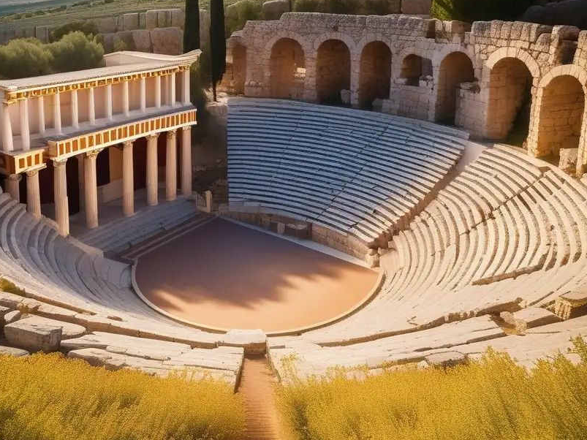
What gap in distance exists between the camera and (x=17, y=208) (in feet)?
68.5

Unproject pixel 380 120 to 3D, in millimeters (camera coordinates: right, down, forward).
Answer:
(3441, -3925, 29128)

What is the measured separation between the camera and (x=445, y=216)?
2319 cm

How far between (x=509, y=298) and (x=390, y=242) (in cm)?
859

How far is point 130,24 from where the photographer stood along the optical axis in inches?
1484

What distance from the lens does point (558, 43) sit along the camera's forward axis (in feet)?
75.9

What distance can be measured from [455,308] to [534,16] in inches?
767

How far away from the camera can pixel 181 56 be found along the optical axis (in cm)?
2709

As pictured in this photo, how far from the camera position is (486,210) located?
22.3 metres

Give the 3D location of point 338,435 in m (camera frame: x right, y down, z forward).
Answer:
(0.52, 2.48, 8.39)

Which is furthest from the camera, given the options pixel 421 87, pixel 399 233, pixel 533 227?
pixel 421 87

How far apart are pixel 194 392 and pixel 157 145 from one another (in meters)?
20.8

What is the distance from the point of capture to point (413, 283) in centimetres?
2043

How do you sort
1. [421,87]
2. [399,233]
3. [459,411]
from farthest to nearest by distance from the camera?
[421,87], [399,233], [459,411]

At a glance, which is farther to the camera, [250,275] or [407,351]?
[250,275]

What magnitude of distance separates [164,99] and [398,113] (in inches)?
371

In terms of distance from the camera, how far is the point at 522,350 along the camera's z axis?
1156 cm

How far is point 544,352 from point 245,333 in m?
7.46

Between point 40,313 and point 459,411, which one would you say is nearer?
point 459,411

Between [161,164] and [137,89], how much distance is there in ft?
14.5

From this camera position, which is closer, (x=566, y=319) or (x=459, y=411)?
(x=459, y=411)

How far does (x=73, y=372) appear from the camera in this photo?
363 inches

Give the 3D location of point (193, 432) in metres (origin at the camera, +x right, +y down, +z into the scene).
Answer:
(-1.24, 2.62, 8.97)
